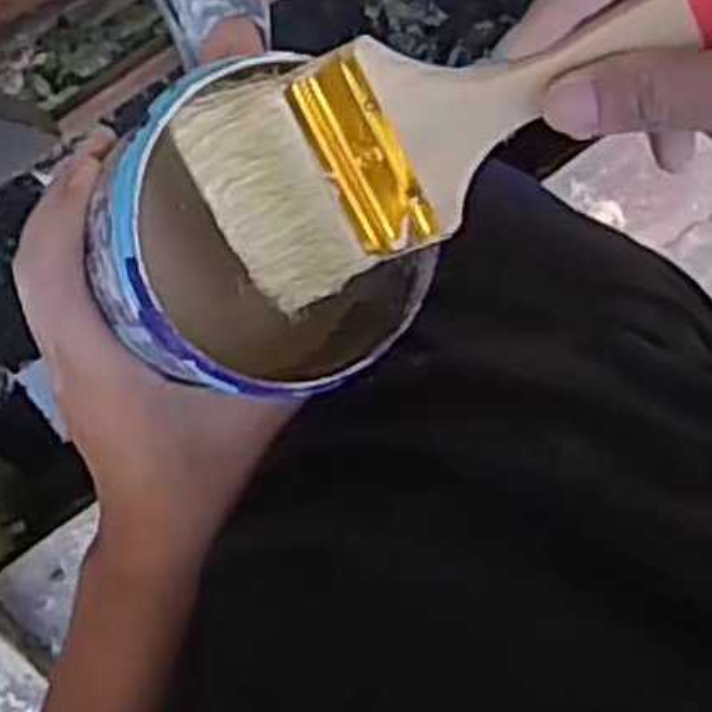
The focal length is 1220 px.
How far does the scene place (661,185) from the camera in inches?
57.88

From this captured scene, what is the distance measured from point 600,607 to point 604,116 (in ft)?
0.44

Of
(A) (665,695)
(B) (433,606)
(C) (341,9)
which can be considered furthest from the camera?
(C) (341,9)

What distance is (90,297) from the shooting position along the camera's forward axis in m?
0.43

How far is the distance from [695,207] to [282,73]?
1.19 metres

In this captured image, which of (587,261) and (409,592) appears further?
(587,261)

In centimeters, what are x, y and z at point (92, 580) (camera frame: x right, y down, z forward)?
(-10.5, 8.9, 49.0)

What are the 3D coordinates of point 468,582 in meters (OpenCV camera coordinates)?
(0.030, 0.061, 0.336)

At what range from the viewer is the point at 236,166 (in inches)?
15.55

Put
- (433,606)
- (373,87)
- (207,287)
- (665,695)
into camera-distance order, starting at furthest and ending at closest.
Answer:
(207,287)
(373,87)
(433,606)
(665,695)

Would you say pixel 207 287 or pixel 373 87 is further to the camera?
pixel 207 287

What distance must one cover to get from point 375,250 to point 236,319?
0.08 m

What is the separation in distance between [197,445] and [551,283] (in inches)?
8.40

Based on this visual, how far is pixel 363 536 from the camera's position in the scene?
38.6 centimetres

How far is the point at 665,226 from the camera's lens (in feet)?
4.88

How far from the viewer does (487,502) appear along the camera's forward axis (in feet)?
1.21

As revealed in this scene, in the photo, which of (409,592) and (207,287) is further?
(207,287)

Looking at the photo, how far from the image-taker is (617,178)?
4.843 ft

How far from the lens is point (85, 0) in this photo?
1.44 m

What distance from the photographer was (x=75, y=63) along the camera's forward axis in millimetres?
1492

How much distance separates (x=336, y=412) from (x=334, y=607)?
130 millimetres

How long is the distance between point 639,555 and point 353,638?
0.08m

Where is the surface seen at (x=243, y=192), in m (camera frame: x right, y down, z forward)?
(-0.037, -0.054, 0.399)
